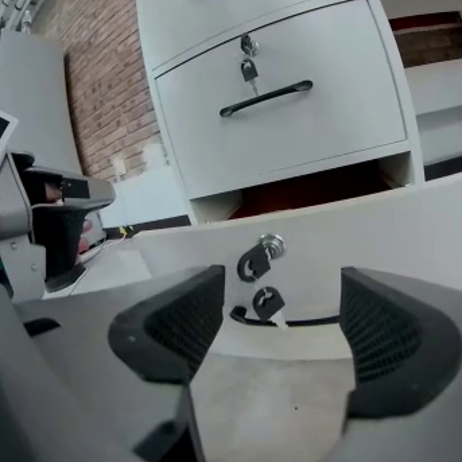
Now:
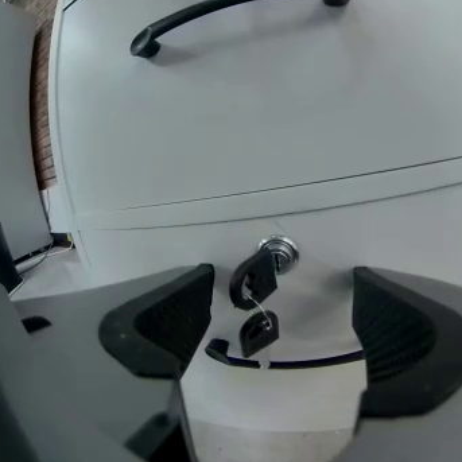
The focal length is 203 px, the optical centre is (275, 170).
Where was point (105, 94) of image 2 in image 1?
[206, 132]
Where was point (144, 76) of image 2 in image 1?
[228, 124]
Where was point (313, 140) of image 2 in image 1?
[301, 148]
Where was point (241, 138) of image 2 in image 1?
[274, 149]
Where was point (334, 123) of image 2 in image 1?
[308, 141]
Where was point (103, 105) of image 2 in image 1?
[206, 137]
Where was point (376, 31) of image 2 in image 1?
[324, 99]
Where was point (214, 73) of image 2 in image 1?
[260, 124]
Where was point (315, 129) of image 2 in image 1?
[301, 144]
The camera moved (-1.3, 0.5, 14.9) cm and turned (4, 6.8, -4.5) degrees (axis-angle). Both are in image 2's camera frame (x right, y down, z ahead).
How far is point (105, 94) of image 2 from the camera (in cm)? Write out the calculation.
In image 1: (206, 132)
Lens distortion: too large to triangulate
Depth by eye ≈ 9.8 cm
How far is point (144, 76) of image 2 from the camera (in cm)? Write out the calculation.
In image 1: (228, 124)
Lens distortion: too large to triangulate
Depth by eye ≈ 9.4 cm
